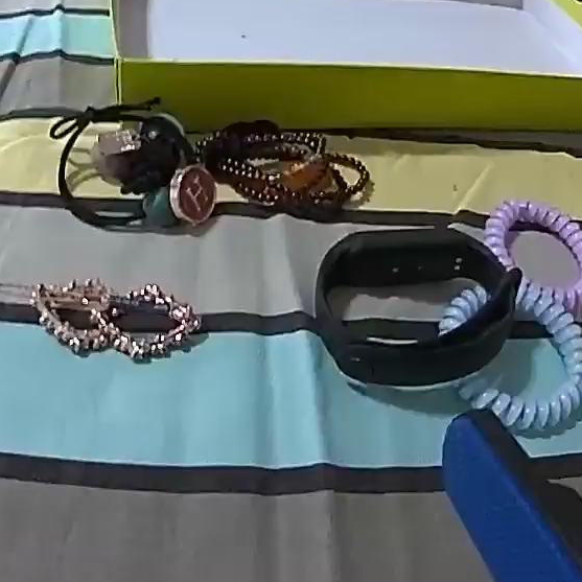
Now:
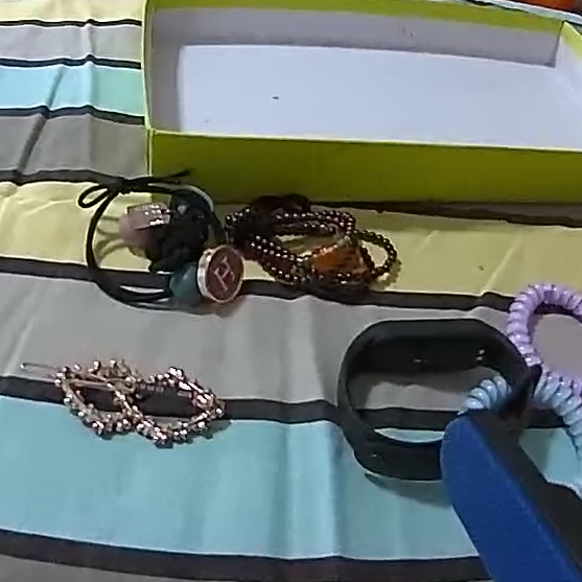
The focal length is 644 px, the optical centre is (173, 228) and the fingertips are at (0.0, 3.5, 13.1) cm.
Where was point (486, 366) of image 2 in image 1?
[465, 276]
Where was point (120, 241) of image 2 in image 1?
[92, 171]
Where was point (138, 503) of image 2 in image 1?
[118, 418]
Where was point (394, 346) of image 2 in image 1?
[371, 257]
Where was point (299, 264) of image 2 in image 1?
[271, 184]
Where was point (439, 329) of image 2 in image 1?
[415, 238]
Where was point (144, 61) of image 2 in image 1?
[113, 7]
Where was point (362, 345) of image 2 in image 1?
[338, 255]
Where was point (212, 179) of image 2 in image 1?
[182, 107]
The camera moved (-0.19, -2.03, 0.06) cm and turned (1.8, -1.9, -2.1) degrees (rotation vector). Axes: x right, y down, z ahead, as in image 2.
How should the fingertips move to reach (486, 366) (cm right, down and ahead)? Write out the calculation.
Match in image 1: (465, 276)
Lens distortion: too large to triangulate
Estimated depth: about 19.2 cm
Right of the camera: about 10.4 cm
Down from the camera: about 4.6 cm
From the fingertips = (right, down, depth) - fingertips = (10.4, 4.6, 19.2) - (0.0, 3.5, 13.1) = (10.4, 1.1, 6.1) cm
Is that point where the fingertips would close? no
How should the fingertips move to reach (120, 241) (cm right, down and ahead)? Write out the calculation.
Match in image 1: (92, 171)
Lens distortion: small
Corrected for the turn = (92, 171) rotated by (-1.8, 1.9, 2.1) degrees = (116, 189)
Parallax in y = 189 - 241 = -52 px
Pixels from centre = 189 - 228 = -39 px
Depth = (focal length * move down - pixels from centre * move ahead) / parallax = (644 * (-2.03) - (-39) * 0.06) / (-52) = (-1307.32 - (-2.34)) / (-52) = -1304.98 / (-52) = 25.1 cm
Right of the camera = (x - centre x) * depth / focal length = (120 - 173) * 25.1 / 644 = -2.1 cm
Down from the camera = (y - centre y) * depth / focal length = (241 - 228) * 25.1 / 644 = 0.5 cm
From the fingertips = (right, down, depth) - fingertips = (-2.1, 0.5, 25.1) - (0.0, 3.5, 13.1) = (-2.1, -3.0, 12.0) cm
Is that point where the fingertips would close? no
